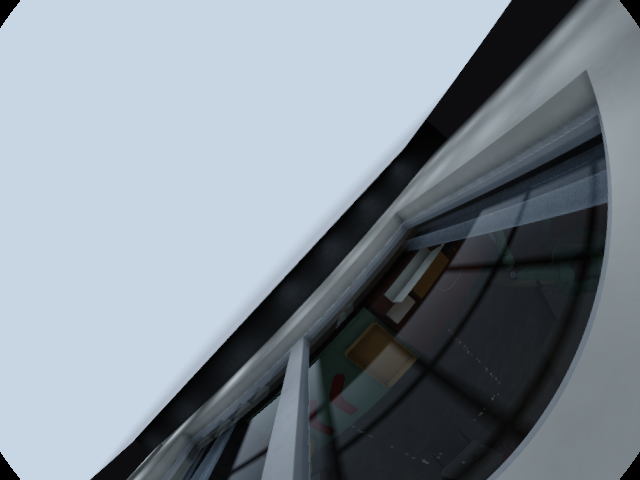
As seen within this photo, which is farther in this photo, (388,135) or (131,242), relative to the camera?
(388,135)

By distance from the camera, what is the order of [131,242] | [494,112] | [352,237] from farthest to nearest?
1. [352,237]
2. [494,112]
3. [131,242]

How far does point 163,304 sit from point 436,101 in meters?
2.02

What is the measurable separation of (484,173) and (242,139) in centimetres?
85.4

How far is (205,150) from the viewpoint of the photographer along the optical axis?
0.18 m

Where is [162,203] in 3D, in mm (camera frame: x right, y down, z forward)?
(-145, -34, 177)

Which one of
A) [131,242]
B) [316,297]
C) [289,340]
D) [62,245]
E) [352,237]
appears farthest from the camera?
[352,237]

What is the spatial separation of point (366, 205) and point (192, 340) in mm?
2031

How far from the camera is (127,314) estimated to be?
22.9 centimetres

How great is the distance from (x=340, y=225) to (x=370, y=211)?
0.35 m

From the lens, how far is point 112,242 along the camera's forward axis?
14.4 cm

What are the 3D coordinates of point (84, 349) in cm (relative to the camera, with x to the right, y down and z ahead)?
(-30.7, 14.3, 16.3)

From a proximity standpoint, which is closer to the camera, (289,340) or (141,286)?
(141,286)

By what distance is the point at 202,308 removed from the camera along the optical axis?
1.785 feet

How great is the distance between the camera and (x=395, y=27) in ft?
0.73

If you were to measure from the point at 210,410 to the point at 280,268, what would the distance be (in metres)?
1.25

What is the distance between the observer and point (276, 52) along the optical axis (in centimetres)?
14.5

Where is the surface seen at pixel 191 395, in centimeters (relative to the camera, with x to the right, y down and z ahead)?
(-149.4, 180.7, 197.0)

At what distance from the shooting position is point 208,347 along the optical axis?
1287 millimetres

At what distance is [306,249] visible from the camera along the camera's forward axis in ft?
6.26

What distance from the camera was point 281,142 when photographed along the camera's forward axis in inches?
11.12

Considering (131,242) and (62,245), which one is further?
(131,242)

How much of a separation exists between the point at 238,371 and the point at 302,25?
2.49 metres
